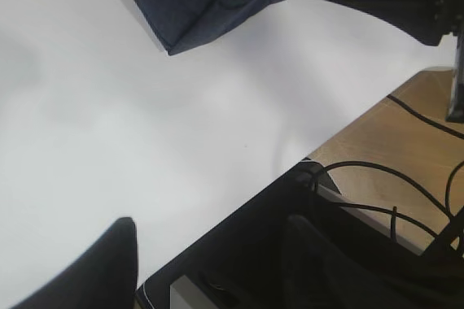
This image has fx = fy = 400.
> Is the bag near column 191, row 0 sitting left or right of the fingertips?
Hmm, left.
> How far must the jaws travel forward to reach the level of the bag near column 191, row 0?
Looks like 185 millimeters.
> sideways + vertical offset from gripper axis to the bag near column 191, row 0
You'd move 12 millimeters to the left and 67 millimeters up.
